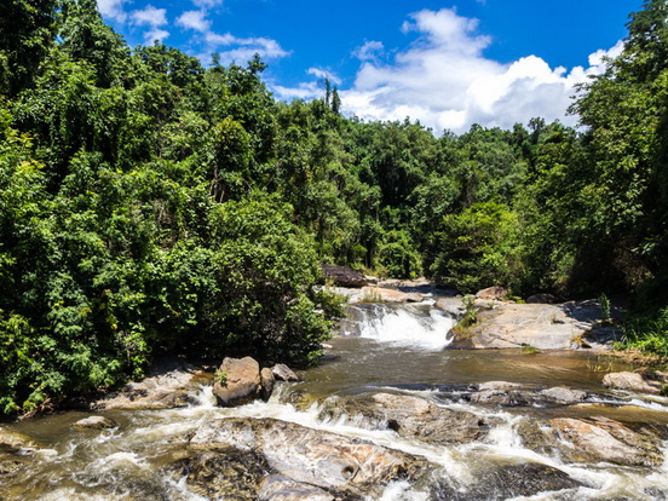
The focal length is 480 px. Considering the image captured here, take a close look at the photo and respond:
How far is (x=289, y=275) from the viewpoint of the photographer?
52.0 ft

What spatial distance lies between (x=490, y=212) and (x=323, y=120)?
54.1ft

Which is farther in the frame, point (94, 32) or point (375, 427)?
point (94, 32)

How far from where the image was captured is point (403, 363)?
1778 cm

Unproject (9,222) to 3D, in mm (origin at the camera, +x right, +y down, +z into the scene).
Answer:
(-7609, -638, 11151)

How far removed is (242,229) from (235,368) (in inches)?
186

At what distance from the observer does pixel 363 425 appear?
10.9 meters

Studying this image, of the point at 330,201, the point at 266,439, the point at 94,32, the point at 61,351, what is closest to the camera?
the point at 266,439

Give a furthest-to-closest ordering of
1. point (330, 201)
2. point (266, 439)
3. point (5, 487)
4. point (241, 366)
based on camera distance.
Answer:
point (330, 201) > point (241, 366) > point (266, 439) > point (5, 487)

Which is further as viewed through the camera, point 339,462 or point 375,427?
point 375,427

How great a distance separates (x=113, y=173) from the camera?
13.9m

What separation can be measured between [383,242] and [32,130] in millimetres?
38346

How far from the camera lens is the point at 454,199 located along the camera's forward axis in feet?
152

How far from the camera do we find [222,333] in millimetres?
15503

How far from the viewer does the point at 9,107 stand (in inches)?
705

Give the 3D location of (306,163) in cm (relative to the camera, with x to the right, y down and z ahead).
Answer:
(-172, -516, 2979)

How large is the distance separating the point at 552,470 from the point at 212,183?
17.2m

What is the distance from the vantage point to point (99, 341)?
12601 mm

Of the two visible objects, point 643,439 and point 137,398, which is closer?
point 643,439

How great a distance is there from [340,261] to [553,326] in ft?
90.5

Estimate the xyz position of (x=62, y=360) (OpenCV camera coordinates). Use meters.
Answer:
(-6.54, 2.65, 11.26)

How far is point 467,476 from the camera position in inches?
335

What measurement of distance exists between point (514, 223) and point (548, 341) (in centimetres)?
1726
